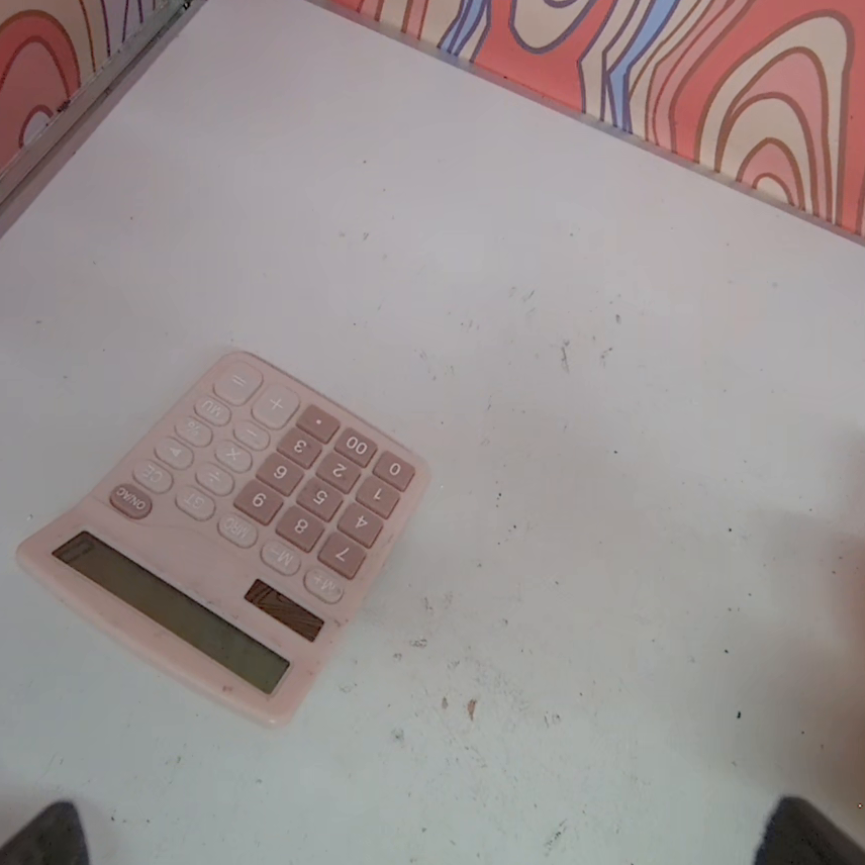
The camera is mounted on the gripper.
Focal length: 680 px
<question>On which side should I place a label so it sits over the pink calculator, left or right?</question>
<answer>left</answer>
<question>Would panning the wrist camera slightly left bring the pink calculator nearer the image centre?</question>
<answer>yes</answer>
